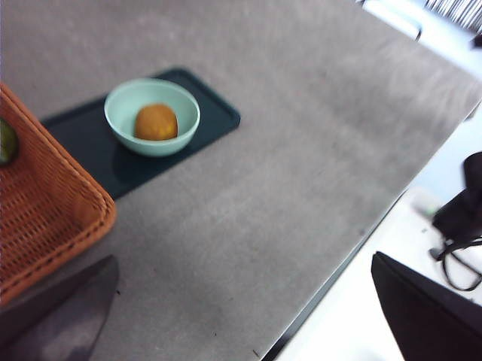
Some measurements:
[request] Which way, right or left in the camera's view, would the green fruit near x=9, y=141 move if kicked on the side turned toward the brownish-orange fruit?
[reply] left
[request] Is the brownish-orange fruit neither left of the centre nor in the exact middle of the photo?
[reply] no
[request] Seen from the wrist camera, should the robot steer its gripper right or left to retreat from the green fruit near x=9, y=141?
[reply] right
